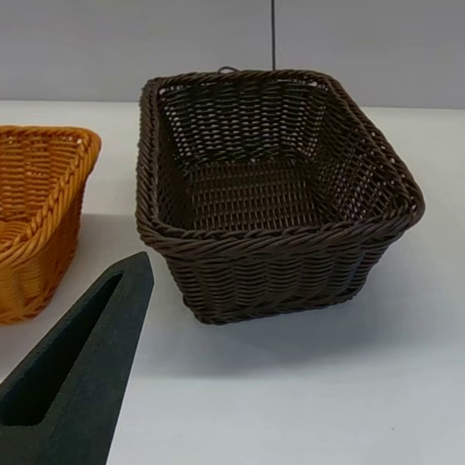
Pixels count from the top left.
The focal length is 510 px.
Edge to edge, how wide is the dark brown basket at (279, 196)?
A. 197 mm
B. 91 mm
A
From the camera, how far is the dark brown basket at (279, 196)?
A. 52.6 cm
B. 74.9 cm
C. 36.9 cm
A
